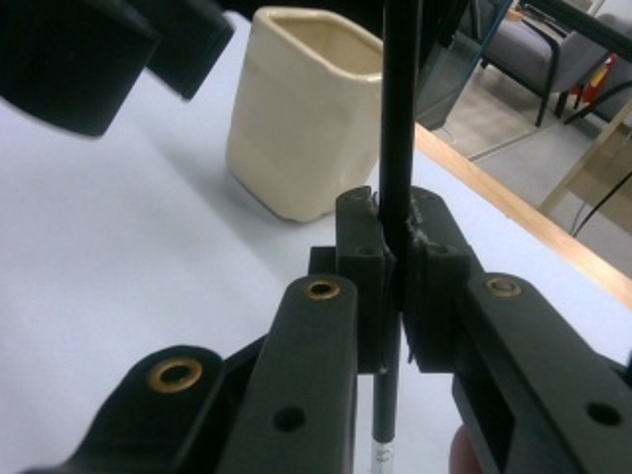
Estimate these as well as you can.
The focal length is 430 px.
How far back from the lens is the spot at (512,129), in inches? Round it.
107 in
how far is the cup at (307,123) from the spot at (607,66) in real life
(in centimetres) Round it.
404 cm
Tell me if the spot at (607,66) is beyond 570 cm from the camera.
nope
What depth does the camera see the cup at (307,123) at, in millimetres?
233 mm
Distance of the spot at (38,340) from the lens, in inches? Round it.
7 in
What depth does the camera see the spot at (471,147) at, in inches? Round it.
90 in
